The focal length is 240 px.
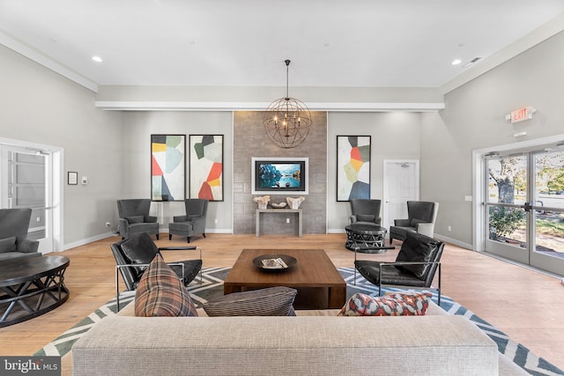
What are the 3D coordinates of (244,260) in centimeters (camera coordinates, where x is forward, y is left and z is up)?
(279, 44, -84)

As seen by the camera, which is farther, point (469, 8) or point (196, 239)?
point (196, 239)

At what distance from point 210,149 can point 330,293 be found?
5.20m

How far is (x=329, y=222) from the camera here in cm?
645

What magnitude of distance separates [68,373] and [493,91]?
634 centimetres

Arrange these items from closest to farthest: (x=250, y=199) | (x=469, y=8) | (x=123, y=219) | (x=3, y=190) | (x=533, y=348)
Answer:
(x=533, y=348) < (x=469, y=8) < (x=3, y=190) < (x=123, y=219) < (x=250, y=199)

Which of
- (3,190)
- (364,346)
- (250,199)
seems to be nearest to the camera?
(364,346)

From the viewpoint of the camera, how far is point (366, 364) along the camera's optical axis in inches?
29.2

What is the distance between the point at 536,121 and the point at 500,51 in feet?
4.62

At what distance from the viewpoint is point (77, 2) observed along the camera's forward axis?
298cm

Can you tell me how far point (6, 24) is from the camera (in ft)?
11.1

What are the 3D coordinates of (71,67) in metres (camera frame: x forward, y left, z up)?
(4.63, 4.06, 2.33)

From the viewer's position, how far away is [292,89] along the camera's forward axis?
5379 mm

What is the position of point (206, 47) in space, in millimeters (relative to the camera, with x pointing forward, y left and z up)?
(3963, 1245, 2315)

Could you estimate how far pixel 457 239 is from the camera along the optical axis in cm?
522

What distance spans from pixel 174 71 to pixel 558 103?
20.5 feet

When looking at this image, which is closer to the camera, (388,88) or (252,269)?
(252,269)

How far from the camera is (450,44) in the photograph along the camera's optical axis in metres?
3.86

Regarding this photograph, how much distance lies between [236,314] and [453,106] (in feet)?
20.4

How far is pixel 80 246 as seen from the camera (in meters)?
5.02

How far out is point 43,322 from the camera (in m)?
2.30

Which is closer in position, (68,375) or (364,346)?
(364,346)

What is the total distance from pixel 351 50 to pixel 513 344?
13.8 feet
